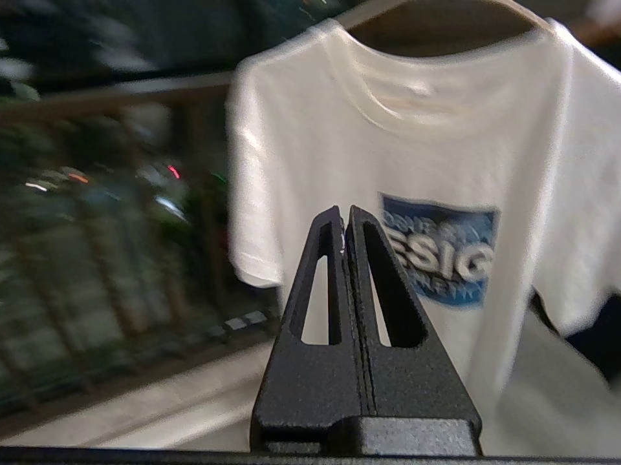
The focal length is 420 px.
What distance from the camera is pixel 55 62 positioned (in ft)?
2.500

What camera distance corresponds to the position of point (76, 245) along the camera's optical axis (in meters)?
0.919

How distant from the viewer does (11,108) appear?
74.1 cm

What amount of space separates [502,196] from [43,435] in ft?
4.095

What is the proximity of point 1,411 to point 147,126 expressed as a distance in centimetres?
84.1

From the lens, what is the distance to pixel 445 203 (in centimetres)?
44.3

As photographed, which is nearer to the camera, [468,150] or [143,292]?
[468,150]

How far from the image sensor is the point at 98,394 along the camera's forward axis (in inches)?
44.57

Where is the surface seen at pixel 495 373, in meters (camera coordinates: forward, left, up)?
(0.488, -0.216, -0.165)

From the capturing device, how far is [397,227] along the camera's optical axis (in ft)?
1.566

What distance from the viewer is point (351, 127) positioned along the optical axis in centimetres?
45.6

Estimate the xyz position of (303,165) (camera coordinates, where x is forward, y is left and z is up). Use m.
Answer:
(0.498, 0.009, 0.079)

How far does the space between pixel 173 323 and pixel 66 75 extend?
2.174 ft

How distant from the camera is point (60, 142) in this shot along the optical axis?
0.794 meters

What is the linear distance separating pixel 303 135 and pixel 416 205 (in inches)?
5.86

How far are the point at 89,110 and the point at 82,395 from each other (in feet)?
2.547

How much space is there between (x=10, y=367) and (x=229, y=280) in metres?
0.564

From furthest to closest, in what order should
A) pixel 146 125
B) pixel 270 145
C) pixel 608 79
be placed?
pixel 146 125 → pixel 270 145 → pixel 608 79

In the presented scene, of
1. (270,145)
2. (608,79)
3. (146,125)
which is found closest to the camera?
(608,79)

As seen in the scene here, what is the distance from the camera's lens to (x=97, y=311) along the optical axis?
1029mm

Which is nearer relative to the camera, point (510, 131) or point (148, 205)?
point (510, 131)

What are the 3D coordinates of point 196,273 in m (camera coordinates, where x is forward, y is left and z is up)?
(1.101, 0.298, -0.108)

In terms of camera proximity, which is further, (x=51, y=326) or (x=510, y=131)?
(x=51, y=326)
